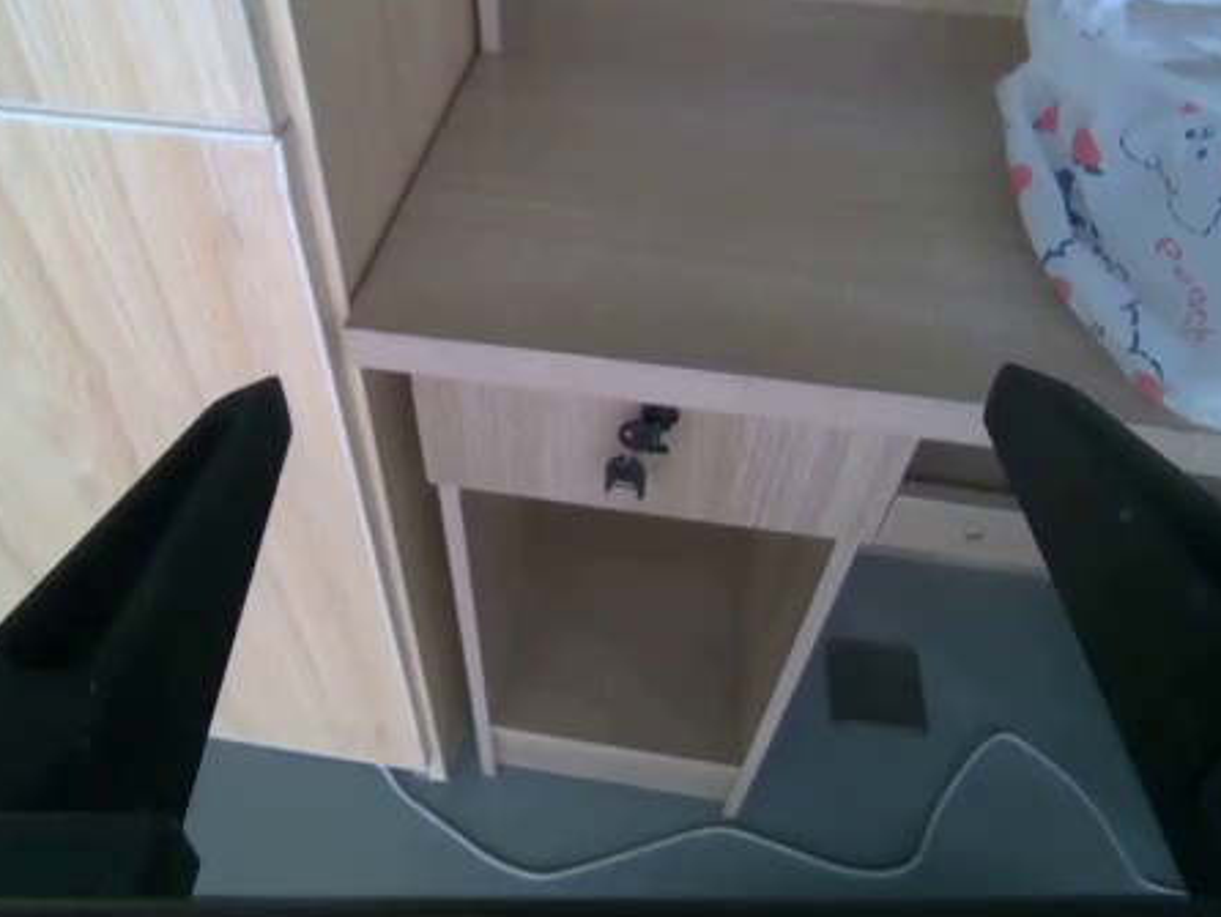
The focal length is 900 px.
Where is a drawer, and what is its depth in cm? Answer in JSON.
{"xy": [524, 442], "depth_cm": 53.3}
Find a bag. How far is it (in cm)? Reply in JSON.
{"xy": [1216, 94], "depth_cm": 40.4}
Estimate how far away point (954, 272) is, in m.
0.51
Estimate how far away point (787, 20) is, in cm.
70.3
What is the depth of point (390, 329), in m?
0.48
